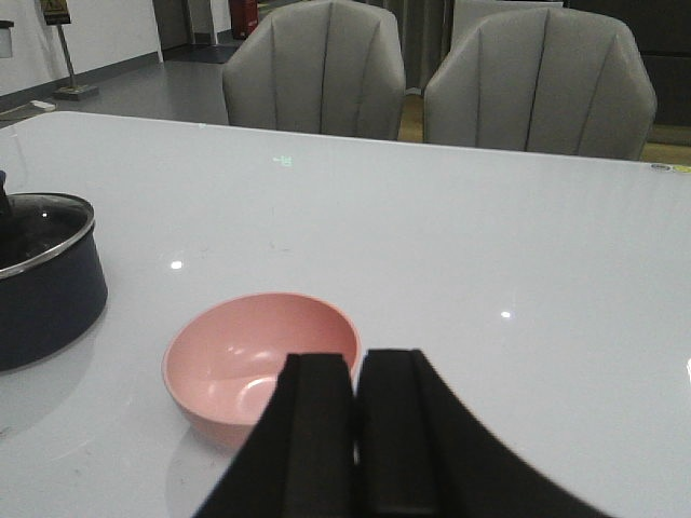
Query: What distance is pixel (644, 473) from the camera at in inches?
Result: The depth is 13.6 in.
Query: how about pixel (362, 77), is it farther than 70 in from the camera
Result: no
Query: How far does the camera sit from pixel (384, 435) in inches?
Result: Somewhere near 3.4 in.
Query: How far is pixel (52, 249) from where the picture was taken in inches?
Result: 16.4 in, roughly.
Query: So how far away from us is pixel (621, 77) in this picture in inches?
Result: Estimated at 42.7 in.
